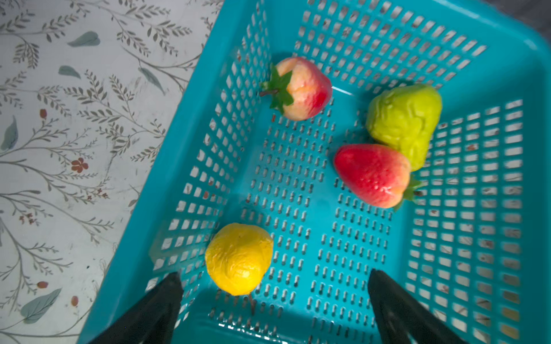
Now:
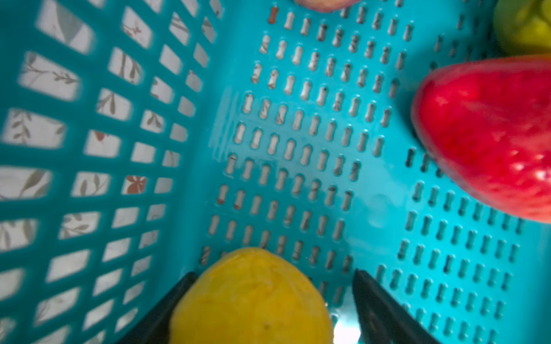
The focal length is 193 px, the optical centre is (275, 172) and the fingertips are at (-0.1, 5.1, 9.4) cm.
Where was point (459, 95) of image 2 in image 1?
[347, 156]
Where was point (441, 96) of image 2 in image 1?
[341, 156]
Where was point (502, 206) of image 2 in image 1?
[367, 201]
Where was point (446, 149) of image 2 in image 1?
[345, 178]
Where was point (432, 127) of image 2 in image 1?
[339, 169]
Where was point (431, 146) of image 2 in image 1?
[340, 177]
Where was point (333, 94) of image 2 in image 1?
[300, 153]
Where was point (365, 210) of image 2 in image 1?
[316, 207]
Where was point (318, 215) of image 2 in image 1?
[294, 209]
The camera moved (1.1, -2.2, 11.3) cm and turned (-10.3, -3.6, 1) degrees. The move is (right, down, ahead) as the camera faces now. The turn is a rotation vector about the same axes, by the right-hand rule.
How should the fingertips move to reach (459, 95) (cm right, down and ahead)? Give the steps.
Match in image 1: (347, 156)
Lens distortion: small
With the camera's turn undone = (347, 156) rotated by (10.3, 3.6, -1) degrees = (363, 118)
Disparity in x = 363 - 459 = -96 px
Pixels from centre = 363 - 275 = 88 px
Depth = (focal length * move right - pixels from centre * move ahead) / disparity = (193 * 1.1 - 88 * 11.3) / (-96) = (212.3 - 994.4) / (-96) = -782.1 / (-96) = 8.1 cm
Right of the camera ~ 7.8 cm
Down from the camera ~ -3.1 cm
From the fingertips = (right, down, depth) - fingertips = (7.8, -3.1, 8.1) - (-0.1, 5.1, 9.4) = (7.9, -8.2, -1.3) cm
Between the fingers? no
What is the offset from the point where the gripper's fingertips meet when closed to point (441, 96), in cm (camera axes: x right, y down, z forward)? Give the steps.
Match in image 1: (341, 156)
Lens distortion: small
With the camera's turn undone = (341, 156) rotated by (10.3, 3.6, -1) degrees = (357, 118)
Disparity in x = 357 - 441 = -84 px
Pixels from centre = 357 - 275 = 82 px
Depth = (focal length * move right - pixels from centre * move ahead) / disparity = (193 * 1.1 - 82 * 11.3) / (-84) = (212.3 - 926.6) / (-84) = -714.3 / (-84) = 8.5 cm
Right of the camera ~ 7.3 cm
Down from the camera ~ -3.1 cm
From the fingertips = (right, down, depth) - fingertips = (7.3, -3.1, 8.5) - (-0.1, 5.1, 9.4) = (7.4, -8.2, -0.9) cm
Between the fingers? no
